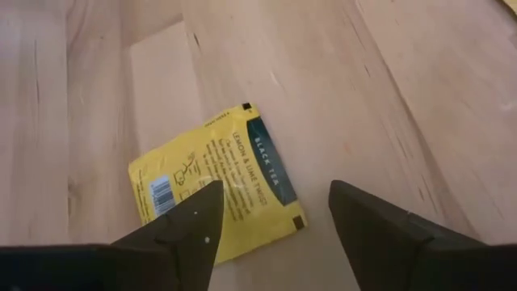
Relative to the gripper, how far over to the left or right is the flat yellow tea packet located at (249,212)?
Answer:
It comes to 1.4 cm to the left.
